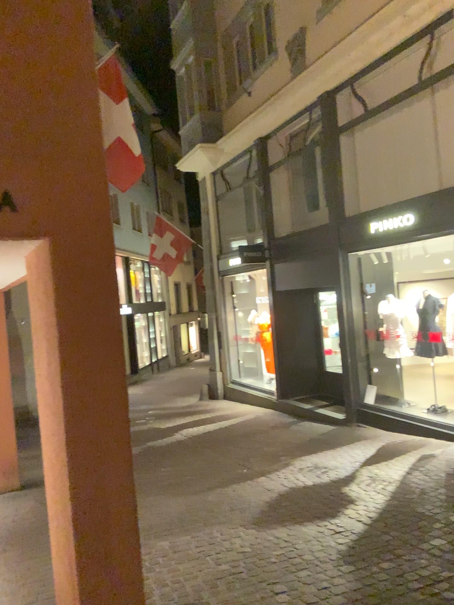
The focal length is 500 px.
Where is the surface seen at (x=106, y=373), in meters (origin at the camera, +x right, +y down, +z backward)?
(-0.54, 0.35, -2.28)

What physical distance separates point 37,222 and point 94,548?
4.79 ft

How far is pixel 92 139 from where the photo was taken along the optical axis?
2.31m

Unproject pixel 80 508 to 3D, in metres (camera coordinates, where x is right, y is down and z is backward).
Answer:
(-0.64, 0.93, -2.20)

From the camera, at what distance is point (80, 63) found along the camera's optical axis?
229 cm

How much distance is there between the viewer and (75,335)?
2254mm

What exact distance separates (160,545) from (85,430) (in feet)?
7.68

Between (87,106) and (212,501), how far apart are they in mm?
3984

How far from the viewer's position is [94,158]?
2.31m

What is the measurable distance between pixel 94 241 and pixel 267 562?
2655 mm

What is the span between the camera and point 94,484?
2.23 metres

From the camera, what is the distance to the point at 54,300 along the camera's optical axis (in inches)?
90.2

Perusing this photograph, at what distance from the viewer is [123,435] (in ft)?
7.56

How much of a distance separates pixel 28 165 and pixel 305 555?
318 cm

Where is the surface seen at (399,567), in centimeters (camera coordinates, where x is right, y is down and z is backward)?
(116, 181, -335)

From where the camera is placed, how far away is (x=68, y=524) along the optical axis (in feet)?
7.39

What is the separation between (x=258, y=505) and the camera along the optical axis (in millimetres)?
4734

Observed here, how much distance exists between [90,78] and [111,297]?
40.0 inches
